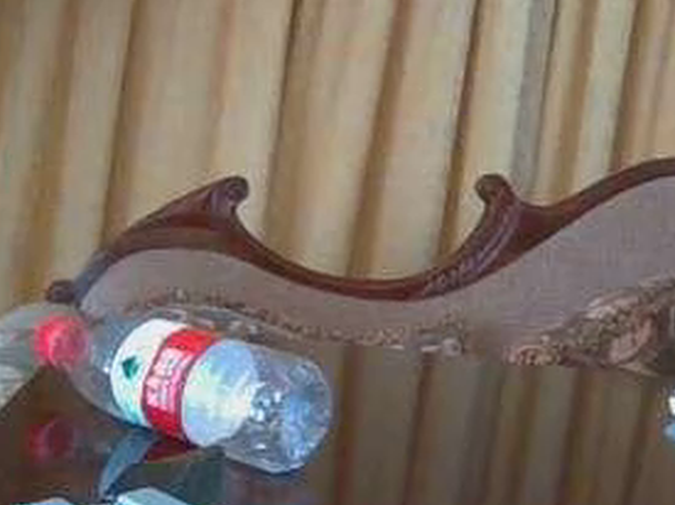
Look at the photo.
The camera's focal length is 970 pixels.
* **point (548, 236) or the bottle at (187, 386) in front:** the bottle at (187, 386)
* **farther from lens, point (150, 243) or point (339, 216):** point (339, 216)
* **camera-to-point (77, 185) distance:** 254 centimetres
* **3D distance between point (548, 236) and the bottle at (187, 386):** 169 centimetres
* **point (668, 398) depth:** 82 centimetres
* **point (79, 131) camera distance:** 252 centimetres
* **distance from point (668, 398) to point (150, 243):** 137 centimetres
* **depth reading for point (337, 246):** 261 centimetres
